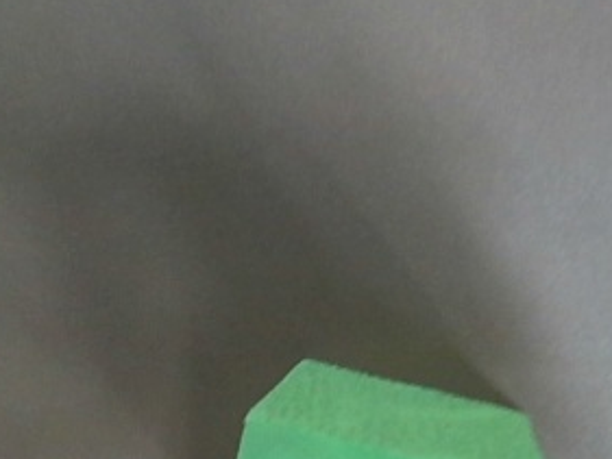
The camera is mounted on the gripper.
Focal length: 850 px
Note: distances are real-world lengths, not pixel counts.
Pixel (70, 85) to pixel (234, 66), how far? They're about 0.044 m apart.
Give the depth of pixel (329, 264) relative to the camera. 0.219 m from the camera.
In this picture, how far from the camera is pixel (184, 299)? I'd say 0.227 m.
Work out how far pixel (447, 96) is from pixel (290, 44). Roughly 0.043 m in a straight line.
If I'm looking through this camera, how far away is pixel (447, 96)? 0.212 m.
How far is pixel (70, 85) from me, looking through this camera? It's roughly 0.230 m from the lens.
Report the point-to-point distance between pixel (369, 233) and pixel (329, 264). My estimate is 0.013 m.
